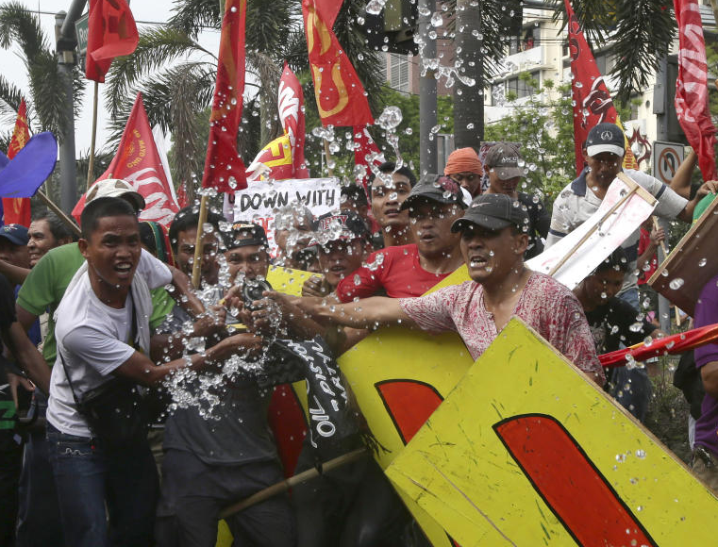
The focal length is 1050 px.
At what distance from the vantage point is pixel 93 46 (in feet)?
22.4

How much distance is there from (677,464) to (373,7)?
20.2 feet

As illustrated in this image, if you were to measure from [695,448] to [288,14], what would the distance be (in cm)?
1904

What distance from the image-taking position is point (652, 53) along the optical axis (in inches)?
399

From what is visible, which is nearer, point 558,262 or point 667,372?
point 558,262

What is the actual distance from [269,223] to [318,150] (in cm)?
1014

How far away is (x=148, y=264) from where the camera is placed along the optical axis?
183 inches

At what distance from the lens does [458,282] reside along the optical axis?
169 inches

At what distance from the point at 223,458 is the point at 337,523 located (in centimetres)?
63

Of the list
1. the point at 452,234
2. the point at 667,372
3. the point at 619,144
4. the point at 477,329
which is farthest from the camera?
the point at 667,372

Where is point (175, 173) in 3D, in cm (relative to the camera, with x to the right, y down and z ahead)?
(-410, -225, 2341)

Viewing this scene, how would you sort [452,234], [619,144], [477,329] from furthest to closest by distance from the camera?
[619,144]
[452,234]
[477,329]

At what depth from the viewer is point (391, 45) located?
884 cm

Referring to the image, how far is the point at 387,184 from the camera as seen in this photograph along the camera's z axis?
5.82 meters

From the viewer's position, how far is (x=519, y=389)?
3.13 m

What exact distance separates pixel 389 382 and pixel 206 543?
3.17 ft

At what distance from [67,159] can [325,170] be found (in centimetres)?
695

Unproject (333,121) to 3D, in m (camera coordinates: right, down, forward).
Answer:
(-0.18, -1.08, 7.40)

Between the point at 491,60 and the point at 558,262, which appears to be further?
the point at 491,60

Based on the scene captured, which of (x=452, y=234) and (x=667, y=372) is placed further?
(x=667, y=372)

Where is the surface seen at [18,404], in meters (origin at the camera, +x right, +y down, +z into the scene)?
(-1.53, 0.59, 4.68)

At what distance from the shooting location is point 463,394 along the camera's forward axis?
3.23 metres

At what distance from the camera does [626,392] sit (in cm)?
532
